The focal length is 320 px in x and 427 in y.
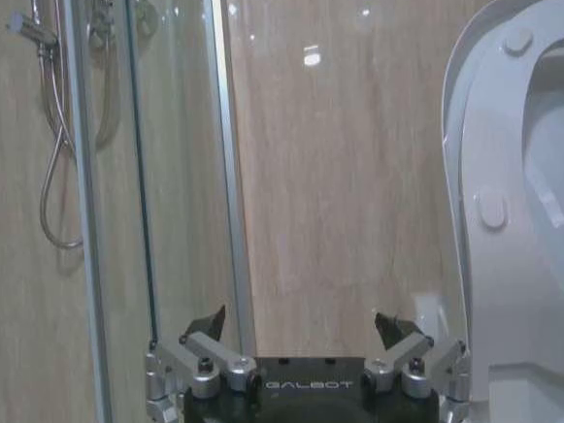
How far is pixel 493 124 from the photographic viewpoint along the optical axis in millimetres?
449

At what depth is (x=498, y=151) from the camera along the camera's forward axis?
1.424ft

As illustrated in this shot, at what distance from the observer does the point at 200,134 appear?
69.8 cm

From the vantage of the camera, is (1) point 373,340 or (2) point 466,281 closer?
(2) point 466,281

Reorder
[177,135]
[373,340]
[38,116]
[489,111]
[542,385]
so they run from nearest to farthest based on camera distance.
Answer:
[542,385] < [489,111] < [177,135] < [373,340] < [38,116]

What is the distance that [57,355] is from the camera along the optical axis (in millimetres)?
881

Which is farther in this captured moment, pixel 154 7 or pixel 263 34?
pixel 263 34

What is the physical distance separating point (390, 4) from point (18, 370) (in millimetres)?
1253

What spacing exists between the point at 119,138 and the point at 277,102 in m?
0.477

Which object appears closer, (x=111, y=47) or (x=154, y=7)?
(x=111, y=47)

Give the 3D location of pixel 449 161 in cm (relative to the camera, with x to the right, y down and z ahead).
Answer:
(24.2, -5.4, 45.0)

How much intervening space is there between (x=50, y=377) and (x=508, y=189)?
112.2 centimetres

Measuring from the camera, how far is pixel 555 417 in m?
0.360

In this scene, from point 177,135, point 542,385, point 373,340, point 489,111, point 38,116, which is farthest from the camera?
point 38,116

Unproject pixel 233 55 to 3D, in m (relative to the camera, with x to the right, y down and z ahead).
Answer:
(-0.129, -0.307, 0.839)

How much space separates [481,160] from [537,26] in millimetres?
201

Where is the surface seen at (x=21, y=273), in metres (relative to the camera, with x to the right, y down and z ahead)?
(-0.746, 0.133, 0.910)

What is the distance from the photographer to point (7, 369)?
35.73 inches

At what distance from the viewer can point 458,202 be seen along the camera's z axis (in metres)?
0.413

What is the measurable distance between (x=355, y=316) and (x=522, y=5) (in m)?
0.541

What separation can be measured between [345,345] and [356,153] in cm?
34.4

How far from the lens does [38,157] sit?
91.2 cm

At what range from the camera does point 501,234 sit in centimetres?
38.8
